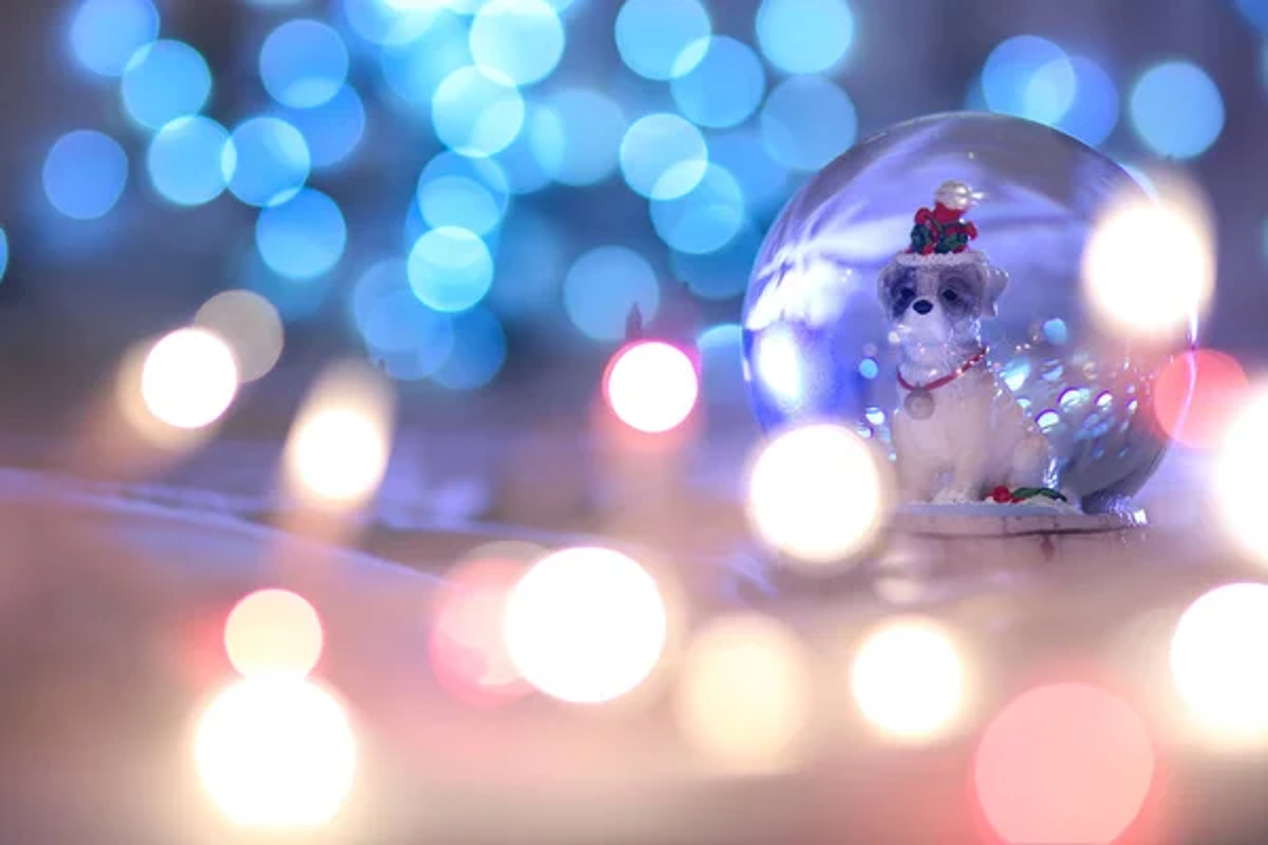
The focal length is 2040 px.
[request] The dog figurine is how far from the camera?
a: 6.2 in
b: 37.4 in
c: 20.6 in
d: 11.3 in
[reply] d
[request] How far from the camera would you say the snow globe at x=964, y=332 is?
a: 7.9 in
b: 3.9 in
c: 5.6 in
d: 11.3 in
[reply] d
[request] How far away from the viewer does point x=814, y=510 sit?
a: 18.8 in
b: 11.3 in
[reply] b
